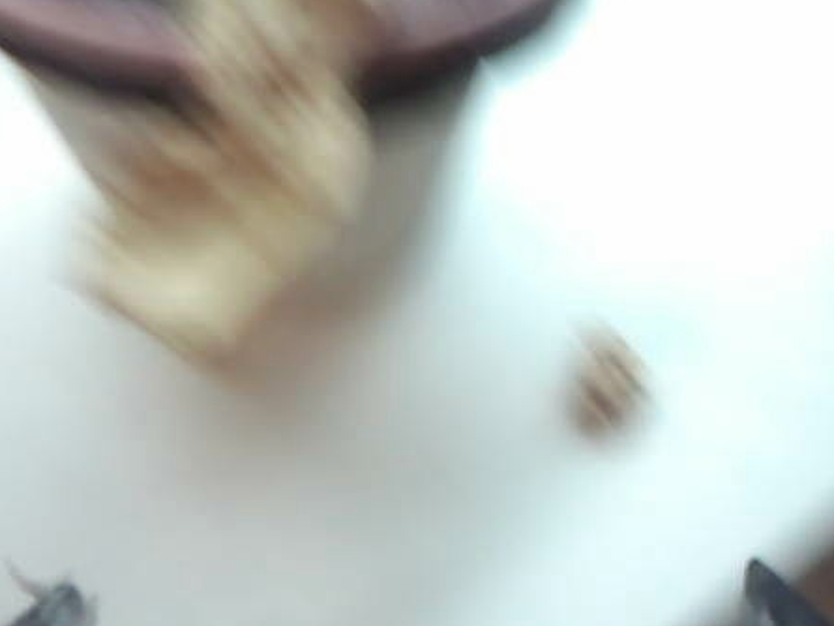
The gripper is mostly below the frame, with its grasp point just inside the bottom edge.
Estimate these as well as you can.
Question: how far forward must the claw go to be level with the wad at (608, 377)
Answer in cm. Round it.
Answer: 31 cm.

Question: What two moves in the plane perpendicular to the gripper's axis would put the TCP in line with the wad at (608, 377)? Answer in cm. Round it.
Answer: Right 7 cm, down 20 cm.

